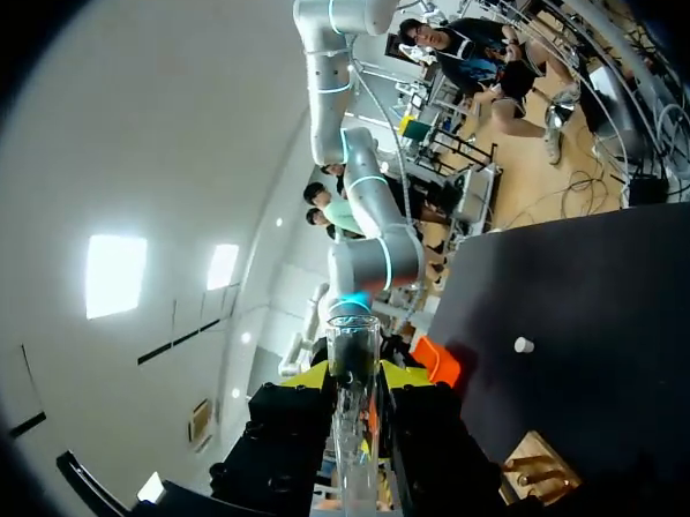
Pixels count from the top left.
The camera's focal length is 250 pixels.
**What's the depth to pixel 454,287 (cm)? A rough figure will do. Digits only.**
62

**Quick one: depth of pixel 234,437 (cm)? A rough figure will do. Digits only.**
401

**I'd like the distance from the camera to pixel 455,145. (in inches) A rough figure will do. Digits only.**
128

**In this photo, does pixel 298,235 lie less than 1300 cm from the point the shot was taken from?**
yep

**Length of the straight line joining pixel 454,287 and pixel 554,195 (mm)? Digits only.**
1200

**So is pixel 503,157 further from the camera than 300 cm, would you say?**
nope

